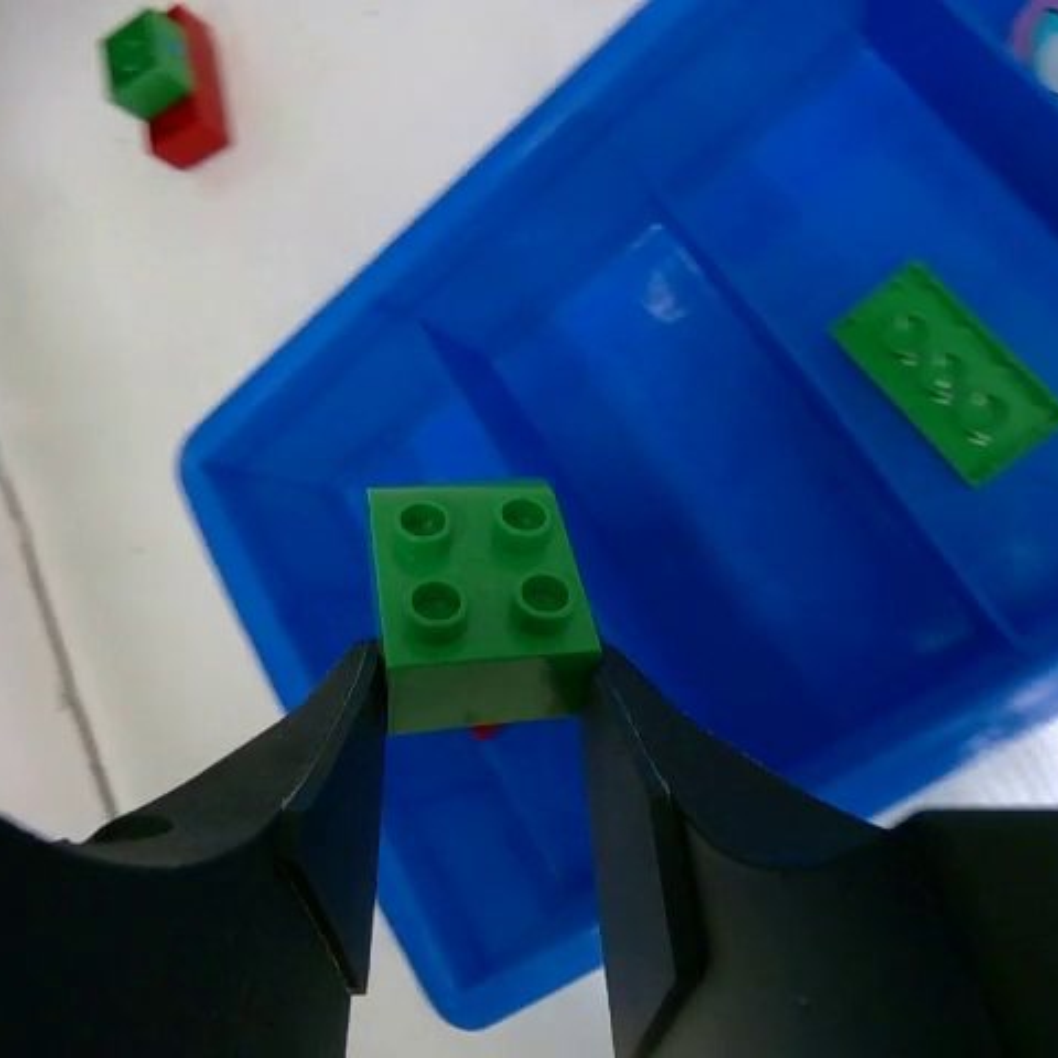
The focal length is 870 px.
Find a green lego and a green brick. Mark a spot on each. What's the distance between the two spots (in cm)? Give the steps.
Green lego: at (918, 342), depth ≈ 25.4 cm
Green brick: at (481, 605), depth ≈ 13.4 cm
Gap across the image ≈ 14.3 cm
Depth gap = 25.4 - 13.4 = 12.0 cm
Total distance = √(gap across the image² + depth gap²) = √(14.3² + 12.0²) = 18.7 cm
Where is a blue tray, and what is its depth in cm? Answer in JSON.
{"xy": [600, 320], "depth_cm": 30.8}
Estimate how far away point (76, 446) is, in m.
0.43
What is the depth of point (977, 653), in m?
0.25
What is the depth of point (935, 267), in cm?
26.2
